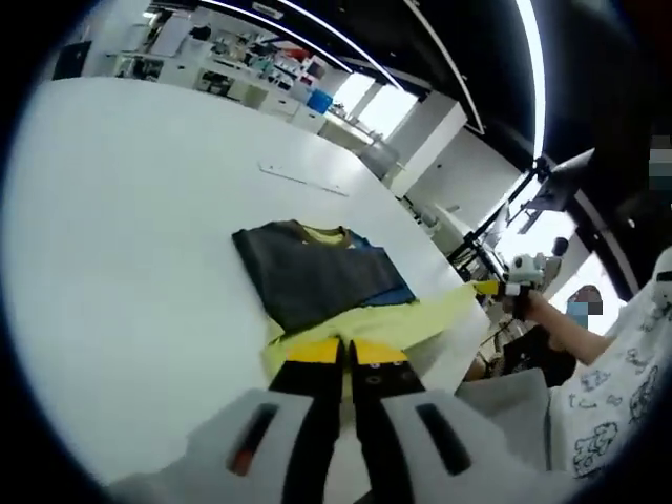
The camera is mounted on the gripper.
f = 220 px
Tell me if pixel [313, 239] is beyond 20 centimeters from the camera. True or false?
True.

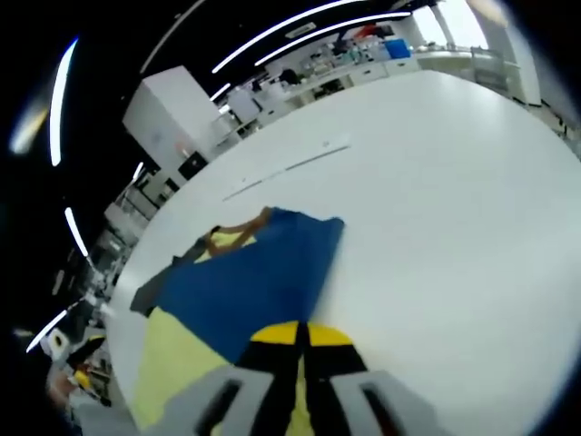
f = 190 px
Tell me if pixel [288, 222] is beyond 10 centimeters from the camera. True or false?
True.

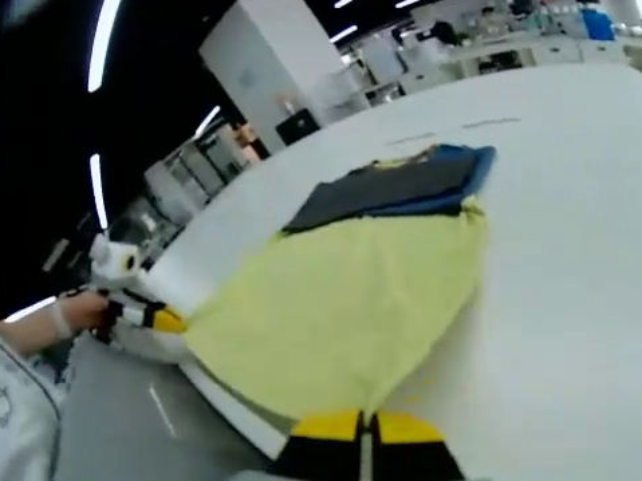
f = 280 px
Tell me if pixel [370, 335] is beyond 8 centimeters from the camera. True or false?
True.

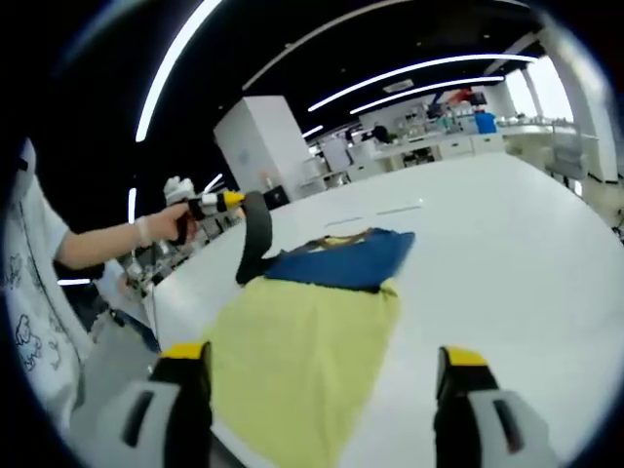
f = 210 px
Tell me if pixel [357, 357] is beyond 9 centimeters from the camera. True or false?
True.

